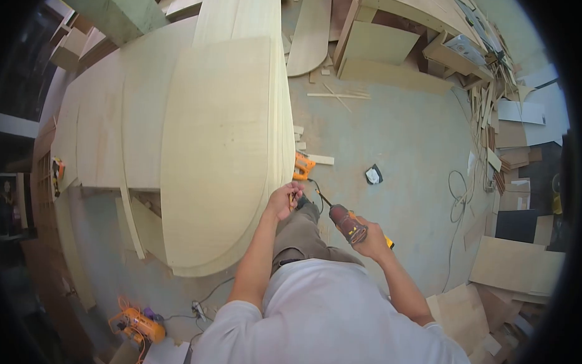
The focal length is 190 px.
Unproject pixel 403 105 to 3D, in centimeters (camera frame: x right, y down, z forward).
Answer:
(101.3, -67.1, 141.2)

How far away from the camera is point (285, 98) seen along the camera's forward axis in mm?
834

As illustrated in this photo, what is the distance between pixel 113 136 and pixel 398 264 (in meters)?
1.636

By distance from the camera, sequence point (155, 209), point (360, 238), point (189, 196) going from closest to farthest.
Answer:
point (360, 238), point (189, 196), point (155, 209)

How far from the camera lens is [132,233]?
806mm

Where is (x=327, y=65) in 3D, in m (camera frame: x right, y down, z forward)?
(0.312, -0.943, 1.348)

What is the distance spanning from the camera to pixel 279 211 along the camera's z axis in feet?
1.883

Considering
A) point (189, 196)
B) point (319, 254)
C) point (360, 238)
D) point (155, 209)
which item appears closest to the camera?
point (360, 238)

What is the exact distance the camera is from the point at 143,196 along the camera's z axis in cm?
131.1

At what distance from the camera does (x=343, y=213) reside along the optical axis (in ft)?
1.508

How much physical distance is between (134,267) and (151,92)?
5.632ft

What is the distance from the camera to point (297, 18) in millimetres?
1350

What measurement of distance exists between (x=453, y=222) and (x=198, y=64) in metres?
2.559

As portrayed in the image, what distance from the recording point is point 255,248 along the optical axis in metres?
0.474

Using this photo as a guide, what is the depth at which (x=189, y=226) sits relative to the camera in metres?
0.781

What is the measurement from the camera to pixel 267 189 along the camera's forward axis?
0.806 metres

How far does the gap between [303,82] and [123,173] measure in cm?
142.8

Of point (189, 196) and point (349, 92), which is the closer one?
point (189, 196)

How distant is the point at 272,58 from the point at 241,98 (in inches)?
10.64

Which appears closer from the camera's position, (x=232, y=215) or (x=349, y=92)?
(x=232, y=215)

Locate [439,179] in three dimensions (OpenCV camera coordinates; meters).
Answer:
(1.450, -0.017, 1.470)

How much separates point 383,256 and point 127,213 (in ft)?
4.066
